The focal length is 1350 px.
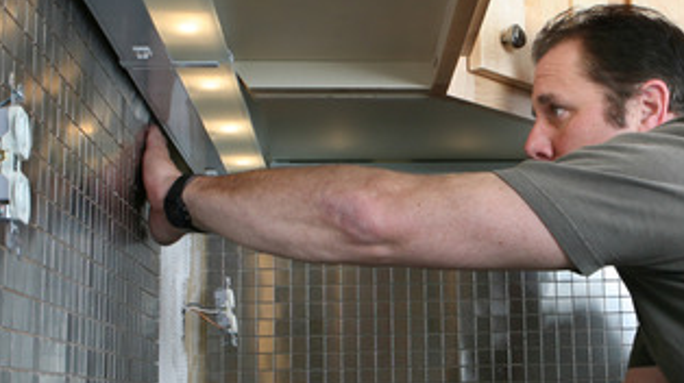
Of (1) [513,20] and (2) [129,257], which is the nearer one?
(2) [129,257]

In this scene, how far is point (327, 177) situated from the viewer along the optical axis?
1.13 metres

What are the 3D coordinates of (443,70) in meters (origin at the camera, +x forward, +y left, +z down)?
(1.65, -0.12, -0.15)

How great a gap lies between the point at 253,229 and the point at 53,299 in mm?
172

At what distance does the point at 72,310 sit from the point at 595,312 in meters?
1.30

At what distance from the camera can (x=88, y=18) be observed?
1297 mm

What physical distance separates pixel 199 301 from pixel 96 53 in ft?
3.27

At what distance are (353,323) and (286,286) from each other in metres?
0.13

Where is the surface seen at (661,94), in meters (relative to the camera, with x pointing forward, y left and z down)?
(1.45, -0.35, -0.11)

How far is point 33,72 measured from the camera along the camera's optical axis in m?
1.08

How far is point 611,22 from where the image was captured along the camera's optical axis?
59.0 inches

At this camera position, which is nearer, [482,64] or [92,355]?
[92,355]

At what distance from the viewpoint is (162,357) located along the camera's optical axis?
1859mm

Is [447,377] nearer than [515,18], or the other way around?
[515,18]

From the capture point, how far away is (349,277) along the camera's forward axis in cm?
235

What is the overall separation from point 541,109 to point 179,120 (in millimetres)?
405

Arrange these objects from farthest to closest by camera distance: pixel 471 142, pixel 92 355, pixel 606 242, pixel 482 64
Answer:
1. pixel 471 142
2. pixel 482 64
3. pixel 92 355
4. pixel 606 242

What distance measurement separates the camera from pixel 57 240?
1158mm

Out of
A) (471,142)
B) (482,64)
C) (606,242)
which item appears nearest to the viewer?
(606,242)

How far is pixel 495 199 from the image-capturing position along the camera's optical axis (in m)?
1.06

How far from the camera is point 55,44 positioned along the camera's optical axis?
3.80 feet

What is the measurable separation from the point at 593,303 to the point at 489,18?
2.40 feet

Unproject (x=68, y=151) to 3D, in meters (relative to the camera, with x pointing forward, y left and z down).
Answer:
(1.19, 0.23, -0.04)
